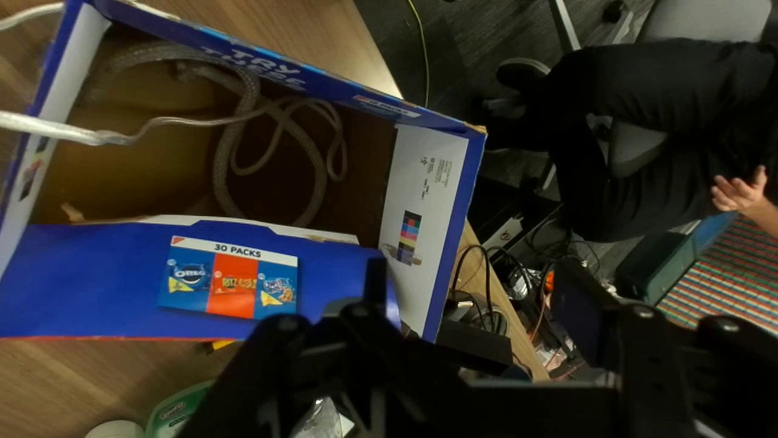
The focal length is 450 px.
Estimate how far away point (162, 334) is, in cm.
23.9
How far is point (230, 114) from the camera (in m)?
0.434
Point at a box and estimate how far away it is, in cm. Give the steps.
Location: (82, 269)
Edges: (15, 156), (452, 265)
Size in pixels = sqrt((452 - 15)^2 + (265 - 156)^2) = 450 px
Actual size: about 25.8 cm
Distance = focal length * actual size / size in pixels = 450 * 25.8 / 450 = 25.8 cm
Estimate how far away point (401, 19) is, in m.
1.216
